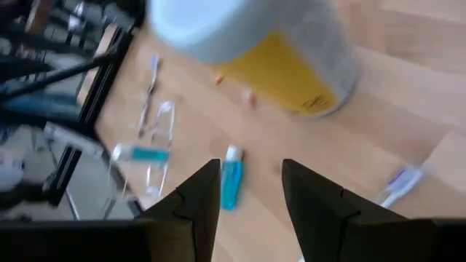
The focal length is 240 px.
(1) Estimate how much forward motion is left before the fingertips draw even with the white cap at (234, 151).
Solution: 21.2 cm
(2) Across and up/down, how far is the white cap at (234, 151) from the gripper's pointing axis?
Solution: 0.8 cm to the left / 9.4 cm down
